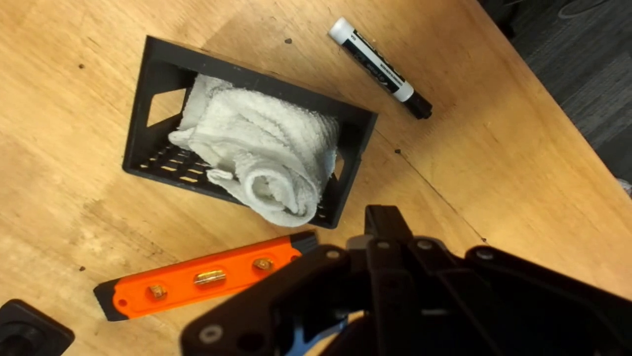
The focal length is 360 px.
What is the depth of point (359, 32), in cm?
32.4
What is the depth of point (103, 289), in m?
0.363
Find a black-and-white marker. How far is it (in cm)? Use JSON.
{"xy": [375, 66], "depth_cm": 31.7}
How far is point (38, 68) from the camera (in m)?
0.310
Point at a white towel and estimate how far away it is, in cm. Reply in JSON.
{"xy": [266, 133], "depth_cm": 21.0}
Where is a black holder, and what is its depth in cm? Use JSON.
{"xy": [276, 89], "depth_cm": 20.3}
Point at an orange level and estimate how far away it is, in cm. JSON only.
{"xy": [197, 279], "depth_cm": 36.8}
